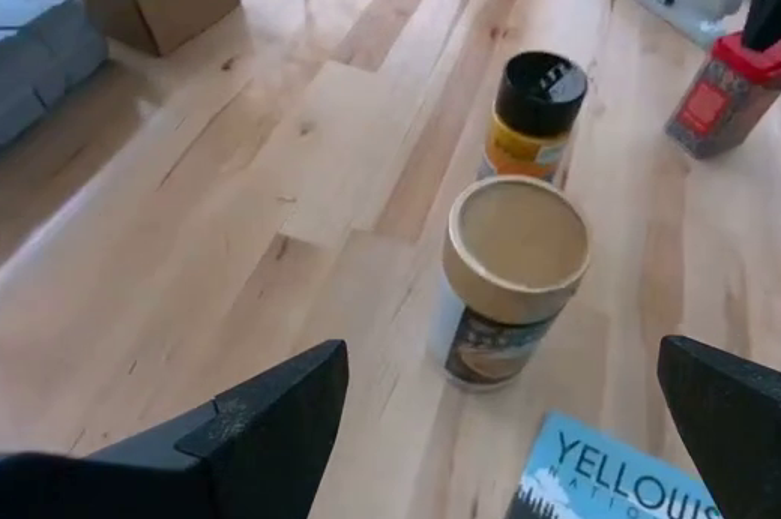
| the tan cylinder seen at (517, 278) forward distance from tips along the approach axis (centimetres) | 7 |
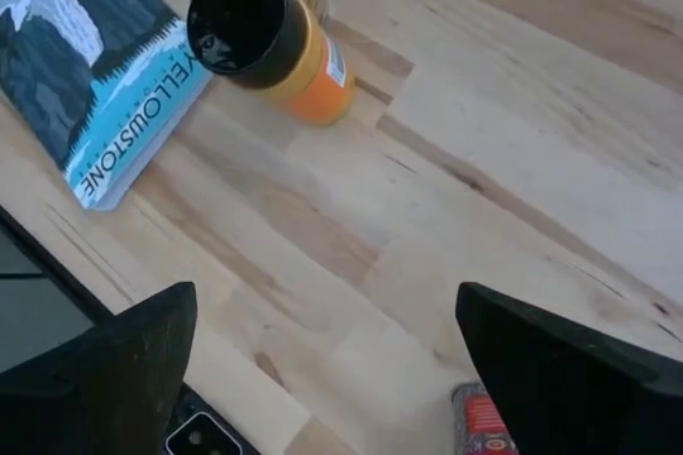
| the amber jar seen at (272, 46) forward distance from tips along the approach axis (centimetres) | 7 |
